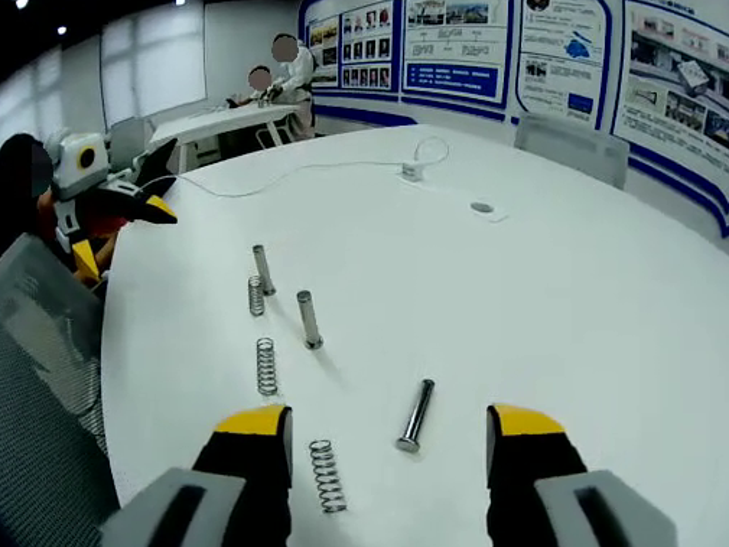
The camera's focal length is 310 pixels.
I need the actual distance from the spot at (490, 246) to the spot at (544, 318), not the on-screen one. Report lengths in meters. roughly 0.142 meters
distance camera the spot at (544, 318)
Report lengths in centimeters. roughly 27.7 centimeters
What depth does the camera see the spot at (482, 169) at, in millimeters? roughly 672 millimeters
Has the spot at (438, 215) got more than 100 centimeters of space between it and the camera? no
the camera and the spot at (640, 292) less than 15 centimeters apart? no
